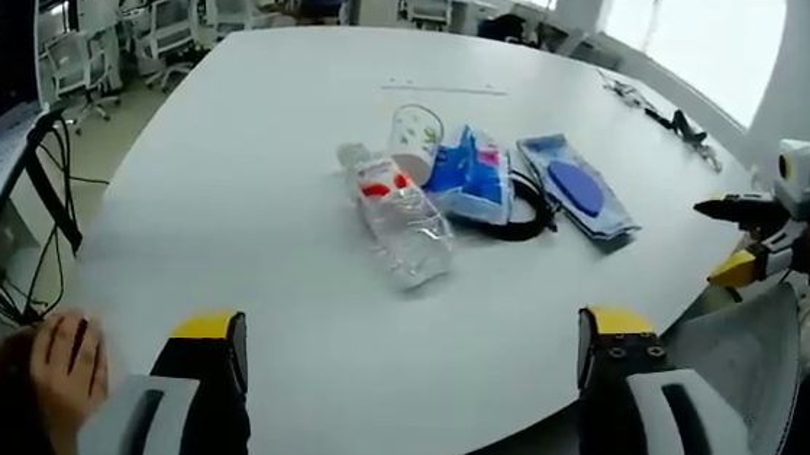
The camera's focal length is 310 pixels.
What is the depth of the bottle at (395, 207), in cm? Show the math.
Real size ≈ 5.7 cm
Edges: (366, 222), (423, 194)
Size in pixels = sqrt((423 - 366)^2 + (222 - 194)^2) = 64 px
Distance from the camera = focal length * real size / size in pixels = 310 * 5.7 / 64 = 27.6 cm
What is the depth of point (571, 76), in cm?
98.1
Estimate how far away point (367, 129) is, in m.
0.445
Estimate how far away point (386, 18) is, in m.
2.872
